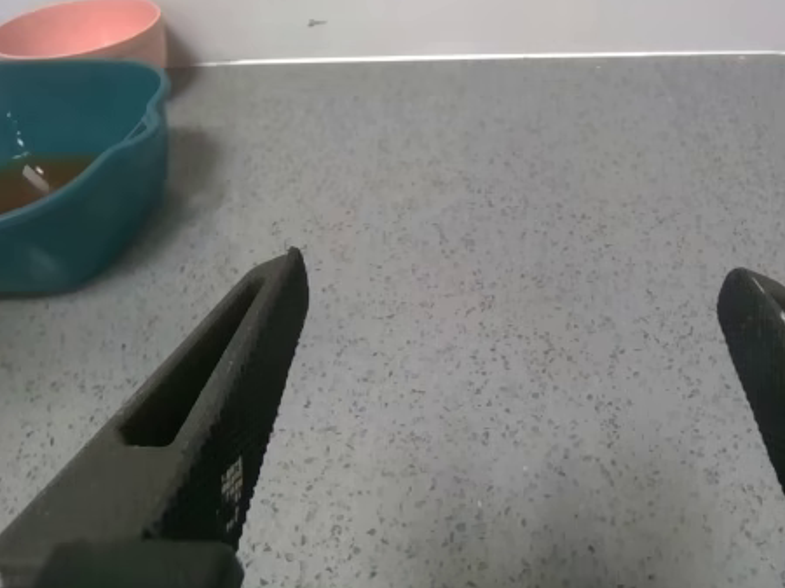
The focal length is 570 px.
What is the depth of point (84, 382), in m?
0.320
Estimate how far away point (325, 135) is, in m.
0.512
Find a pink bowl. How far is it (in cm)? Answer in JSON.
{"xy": [75, 28], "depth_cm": 56.1}
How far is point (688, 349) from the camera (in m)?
0.324
